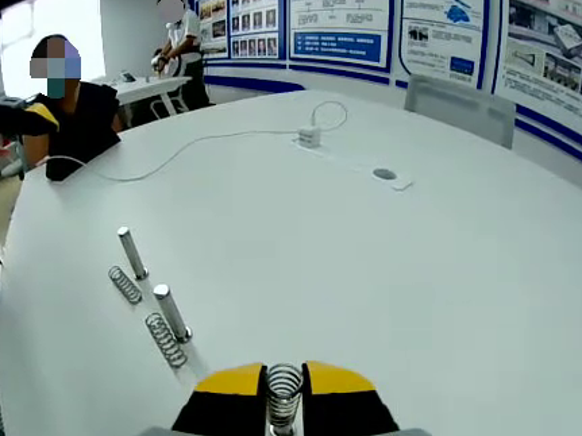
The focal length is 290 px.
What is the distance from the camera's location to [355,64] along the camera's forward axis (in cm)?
219.0

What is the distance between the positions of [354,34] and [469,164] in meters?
2.102

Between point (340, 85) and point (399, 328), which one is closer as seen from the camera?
point (399, 328)

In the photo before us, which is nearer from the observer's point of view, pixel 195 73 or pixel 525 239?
pixel 525 239

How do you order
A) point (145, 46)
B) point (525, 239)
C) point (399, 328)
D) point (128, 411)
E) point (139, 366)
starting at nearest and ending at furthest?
point (128, 411)
point (139, 366)
point (399, 328)
point (525, 239)
point (145, 46)

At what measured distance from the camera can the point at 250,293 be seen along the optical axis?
9.76 inches

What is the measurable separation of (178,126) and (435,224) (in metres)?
0.669

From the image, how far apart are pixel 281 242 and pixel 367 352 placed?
0.504 ft

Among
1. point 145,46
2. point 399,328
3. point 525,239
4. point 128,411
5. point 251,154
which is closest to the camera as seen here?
point 128,411

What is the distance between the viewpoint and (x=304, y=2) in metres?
2.205

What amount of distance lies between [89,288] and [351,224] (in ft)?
1.010

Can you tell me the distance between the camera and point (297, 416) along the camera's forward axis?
156 millimetres

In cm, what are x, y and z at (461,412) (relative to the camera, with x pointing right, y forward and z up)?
(12.6, 14.5, -14.0)

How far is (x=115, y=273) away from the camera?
0.248m

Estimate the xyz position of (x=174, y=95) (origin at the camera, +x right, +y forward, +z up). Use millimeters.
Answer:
(-1009, 2192, 1088)

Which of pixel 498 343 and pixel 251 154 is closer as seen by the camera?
pixel 498 343

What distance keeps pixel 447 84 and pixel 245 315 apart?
102.6 cm

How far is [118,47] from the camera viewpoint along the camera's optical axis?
3.152 meters

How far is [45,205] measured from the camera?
0.385 m

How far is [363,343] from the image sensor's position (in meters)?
0.205

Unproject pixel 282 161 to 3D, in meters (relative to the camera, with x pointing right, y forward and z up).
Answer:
(-0.014, 0.494, 0.100)

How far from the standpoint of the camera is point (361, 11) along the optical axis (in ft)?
6.153

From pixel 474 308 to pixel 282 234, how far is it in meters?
0.222
